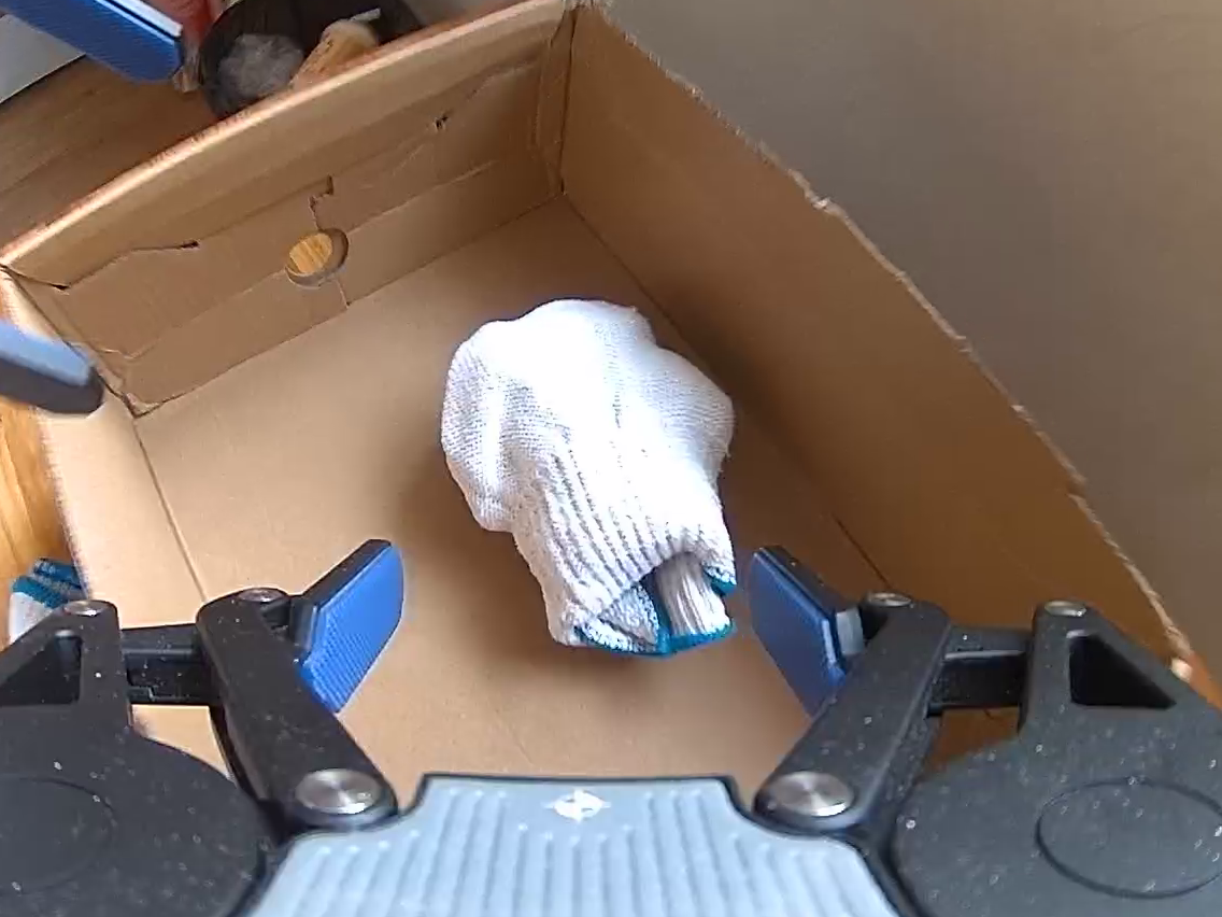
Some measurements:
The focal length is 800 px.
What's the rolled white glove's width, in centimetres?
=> about 8.6 cm
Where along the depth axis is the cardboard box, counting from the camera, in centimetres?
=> about 23.9 cm
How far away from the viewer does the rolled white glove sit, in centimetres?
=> about 24.1 cm
